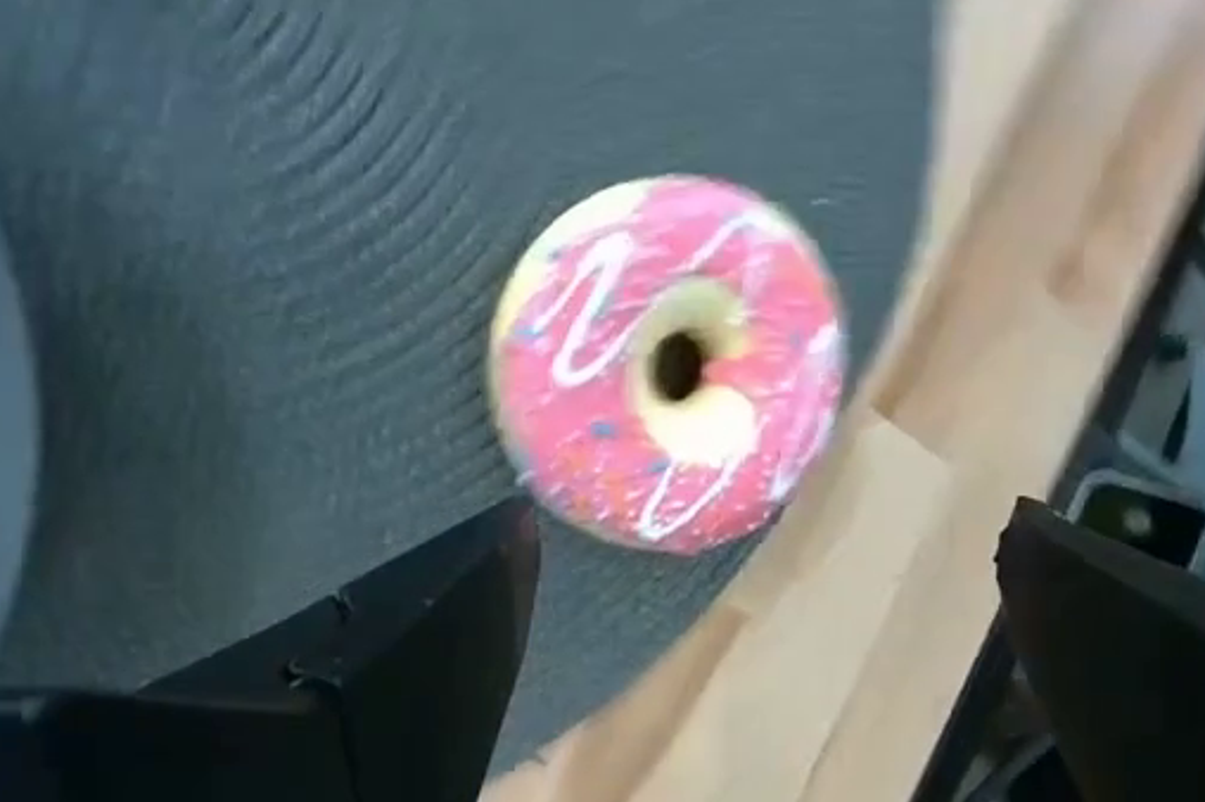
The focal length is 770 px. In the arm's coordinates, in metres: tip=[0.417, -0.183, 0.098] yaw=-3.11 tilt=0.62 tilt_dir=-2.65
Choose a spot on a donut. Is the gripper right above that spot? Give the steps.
Donut: at (667, 361)
Going straight down, the gripper lands at: (633, 489)
Error right in the picture ≈ 0.010 m
Error up in the picture ≈ 0.025 m
Picture right, in the arm's axes = (cos(yaw), sin(yaw)) = (cos(-3.11), sin(-3.11)) = (-1.000, -0.032)
Picture up, in the arm's axes = (-sin(yaw), cos(yaw)) = (0.032, -1.000)
Move = error right · picture right + error up · picture up = 0.010 · (-1.000, -0.032) + 0.025 · (0.032, -1.000) = (-0.009, -0.025) m
Target = tip + move = (0.417, -0.183) + (-0.009, -0.025) = (0.408, -0.208) m
Length of the move = √((-0.009)² + (-0.025)²) = 0.027 m
Lined up (within 0.02 m)? 0.027 ≥ 0.02, so no
